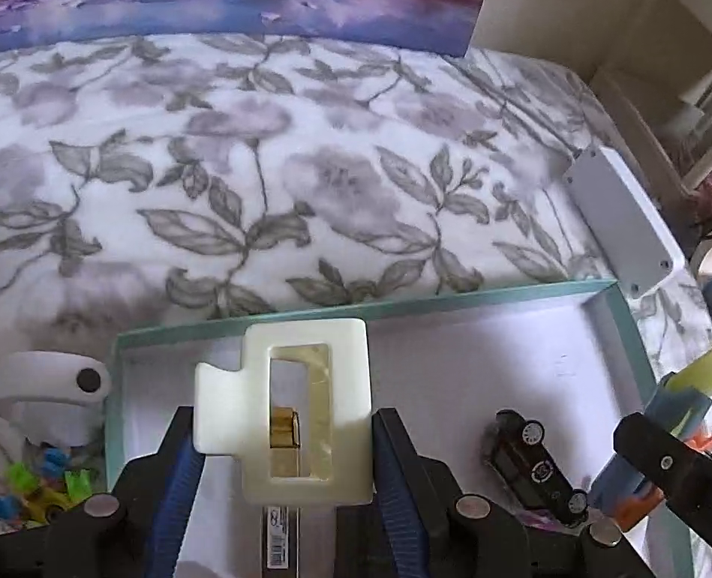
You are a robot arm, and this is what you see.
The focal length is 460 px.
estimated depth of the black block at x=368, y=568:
0.143 m.
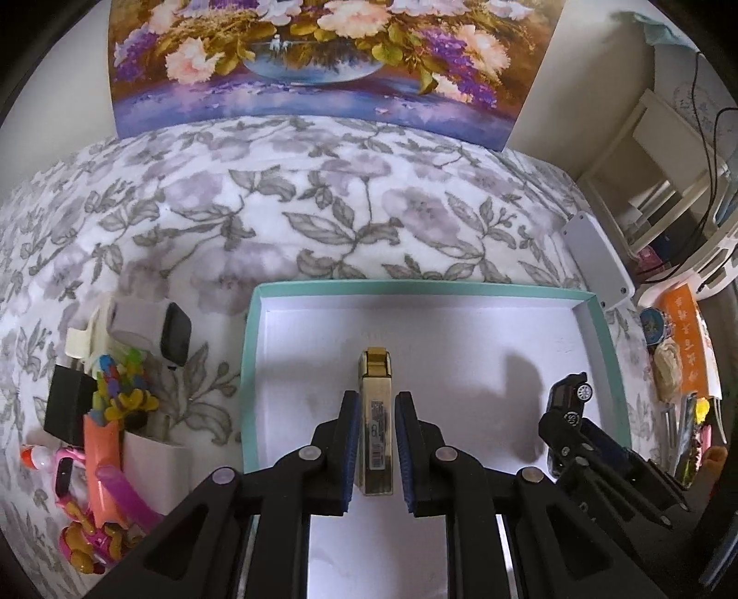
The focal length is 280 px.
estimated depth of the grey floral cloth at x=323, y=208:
0.217 m.
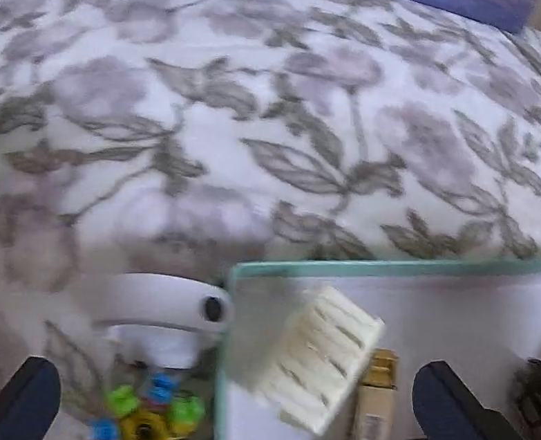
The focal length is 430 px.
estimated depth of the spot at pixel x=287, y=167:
0.236 m.
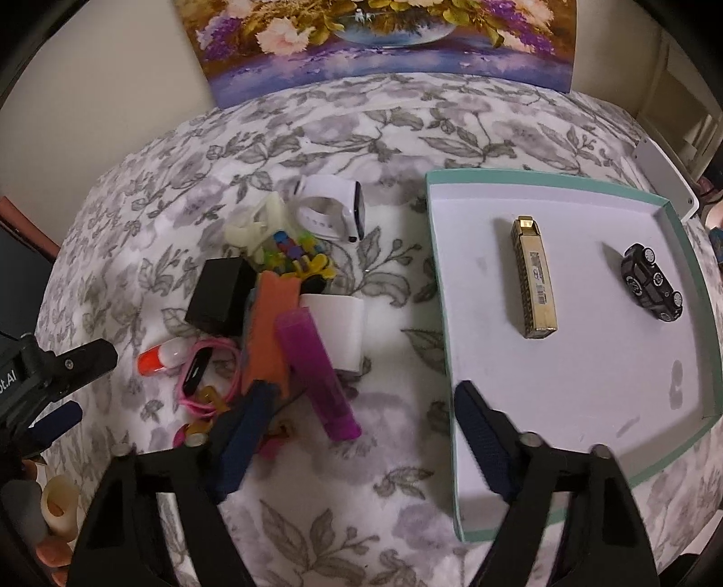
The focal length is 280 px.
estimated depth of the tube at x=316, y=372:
0.133 m.
